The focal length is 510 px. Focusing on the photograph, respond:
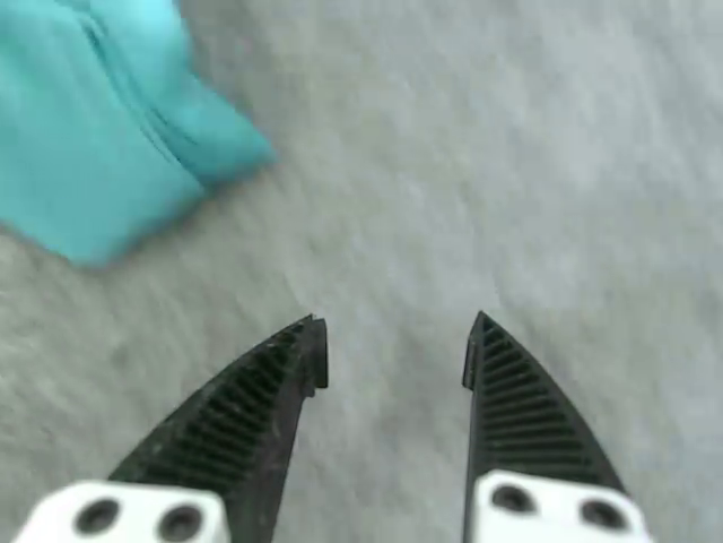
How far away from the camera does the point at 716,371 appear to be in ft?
0.587

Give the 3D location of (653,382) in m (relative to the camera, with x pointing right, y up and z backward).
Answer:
(0.104, -0.040, -0.179)

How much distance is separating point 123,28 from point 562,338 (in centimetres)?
16.0

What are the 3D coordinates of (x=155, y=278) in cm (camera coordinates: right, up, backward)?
(-6.3, -0.4, -16.3)

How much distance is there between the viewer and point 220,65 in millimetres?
149

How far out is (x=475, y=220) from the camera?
0.533 feet

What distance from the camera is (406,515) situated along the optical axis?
0.188 meters

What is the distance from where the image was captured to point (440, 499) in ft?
0.615

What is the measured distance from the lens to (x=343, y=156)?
0.156 m

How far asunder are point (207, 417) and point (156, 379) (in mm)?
87

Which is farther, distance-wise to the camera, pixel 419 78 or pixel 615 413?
pixel 615 413

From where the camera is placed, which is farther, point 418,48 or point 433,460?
point 433,460

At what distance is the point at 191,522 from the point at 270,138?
0.110 meters

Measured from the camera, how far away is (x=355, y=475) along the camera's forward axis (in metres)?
0.184

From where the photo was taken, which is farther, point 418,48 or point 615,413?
point 615,413

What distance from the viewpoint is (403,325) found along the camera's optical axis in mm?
170

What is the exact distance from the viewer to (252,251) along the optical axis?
163 mm

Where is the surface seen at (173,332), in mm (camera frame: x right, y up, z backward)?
(-59, -21, -168)

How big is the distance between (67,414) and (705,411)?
0.222 m

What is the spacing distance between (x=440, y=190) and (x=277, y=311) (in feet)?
0.213

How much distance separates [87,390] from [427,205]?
127mm
